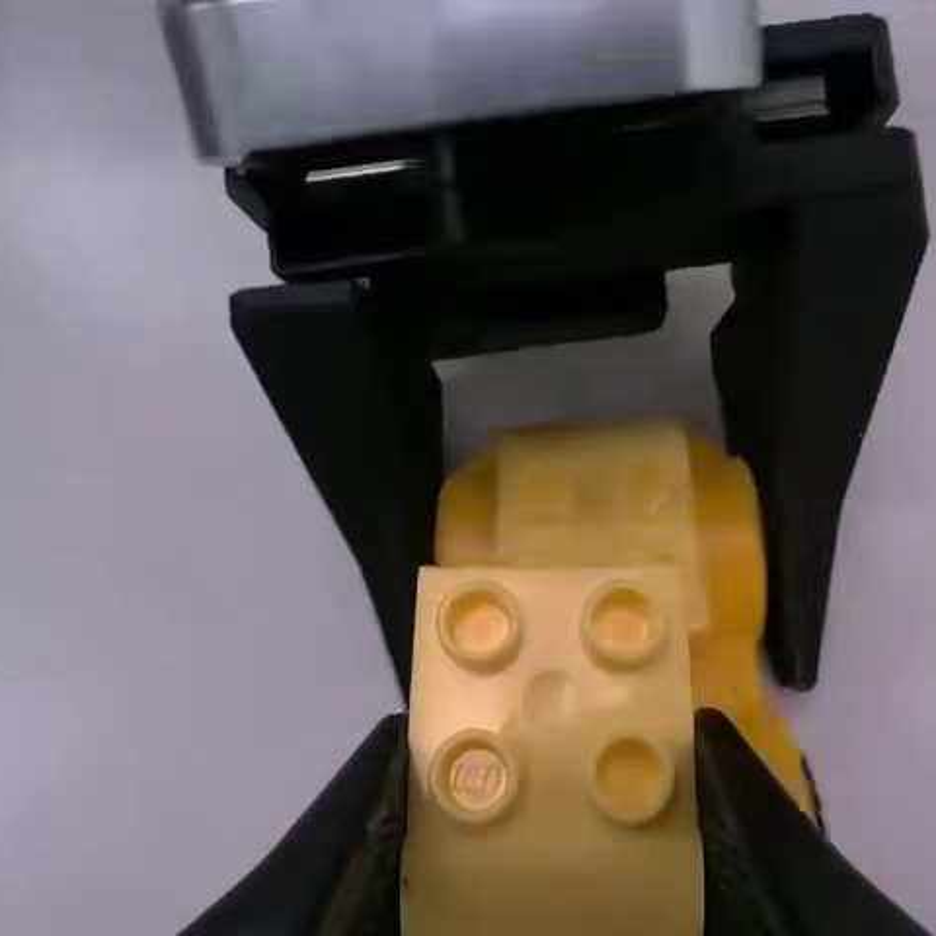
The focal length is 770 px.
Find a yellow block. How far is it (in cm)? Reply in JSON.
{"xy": [552, 808], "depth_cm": 8.2}
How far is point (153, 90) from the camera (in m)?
0.259
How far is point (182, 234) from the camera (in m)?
0.220
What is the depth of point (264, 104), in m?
0.067
